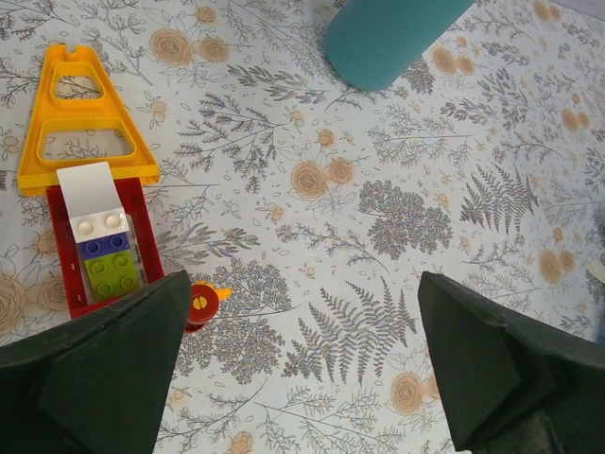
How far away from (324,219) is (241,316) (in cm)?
12.7

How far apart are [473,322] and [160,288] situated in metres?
0.089

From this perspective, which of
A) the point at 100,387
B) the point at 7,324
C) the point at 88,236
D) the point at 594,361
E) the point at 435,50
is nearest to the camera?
the point at 594,361

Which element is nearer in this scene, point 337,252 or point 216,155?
point 216,155

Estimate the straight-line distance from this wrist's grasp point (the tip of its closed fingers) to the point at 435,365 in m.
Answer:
0.053

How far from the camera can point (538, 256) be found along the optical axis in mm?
536

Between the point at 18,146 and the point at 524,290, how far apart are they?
1.830 feet

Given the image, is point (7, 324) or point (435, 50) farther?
point (435, 50)

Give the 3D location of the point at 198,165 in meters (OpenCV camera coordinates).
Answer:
(-0.095, -0.056, 0.372)

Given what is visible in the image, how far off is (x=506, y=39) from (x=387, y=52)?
33.4 cm

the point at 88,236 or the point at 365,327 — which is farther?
the point at 365,327

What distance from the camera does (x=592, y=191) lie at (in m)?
0.624

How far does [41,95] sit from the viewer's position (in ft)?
1.042

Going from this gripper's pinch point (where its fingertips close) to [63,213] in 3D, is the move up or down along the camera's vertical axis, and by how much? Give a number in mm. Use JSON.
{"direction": "up", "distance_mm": 30}

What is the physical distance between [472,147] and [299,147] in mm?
253

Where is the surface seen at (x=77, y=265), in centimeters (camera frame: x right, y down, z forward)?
(-15.7, 2.7, 28.5)

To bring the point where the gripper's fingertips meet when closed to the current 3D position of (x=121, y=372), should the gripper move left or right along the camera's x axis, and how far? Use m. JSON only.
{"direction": "left", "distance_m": 0.044}

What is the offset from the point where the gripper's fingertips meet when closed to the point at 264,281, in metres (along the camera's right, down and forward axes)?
(-0.035, 0.029, 0.223)

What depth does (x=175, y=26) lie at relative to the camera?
0.395 metres

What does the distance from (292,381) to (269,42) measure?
0.345 m

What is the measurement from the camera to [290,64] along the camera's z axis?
1.443 feet

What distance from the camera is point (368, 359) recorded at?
0.396m

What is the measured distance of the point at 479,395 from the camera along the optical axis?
96 millimetres

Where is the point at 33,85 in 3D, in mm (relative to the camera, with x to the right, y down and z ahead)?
(-217, -114, 331)

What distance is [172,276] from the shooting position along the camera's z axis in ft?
0.446

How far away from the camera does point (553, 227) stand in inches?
22.15

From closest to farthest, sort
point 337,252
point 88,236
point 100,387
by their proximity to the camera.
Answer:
point 100,387 < point 88,236 < point 337,252
